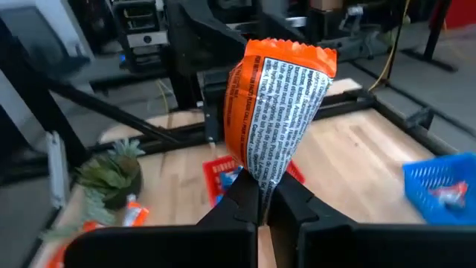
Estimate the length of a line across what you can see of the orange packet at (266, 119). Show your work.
Actual size: about 3.0 cm
Opposite edges: (224, 99), (302, 137)
Size in the image = sqrt((302 - 224)^2 + (137 - 99)^2) = 87 px
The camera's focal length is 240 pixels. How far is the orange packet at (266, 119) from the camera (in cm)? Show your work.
Distance = focal length * actual size / size in the image = 240 * 3.0 / 87 = 8.3 cm
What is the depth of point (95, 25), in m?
3.060
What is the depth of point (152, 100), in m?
2.863
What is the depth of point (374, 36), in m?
3.209
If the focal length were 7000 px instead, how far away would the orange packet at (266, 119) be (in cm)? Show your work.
Distance = focal length * actual size / size in the image = 7000 * 3.0 / 87 = 241.4 cm
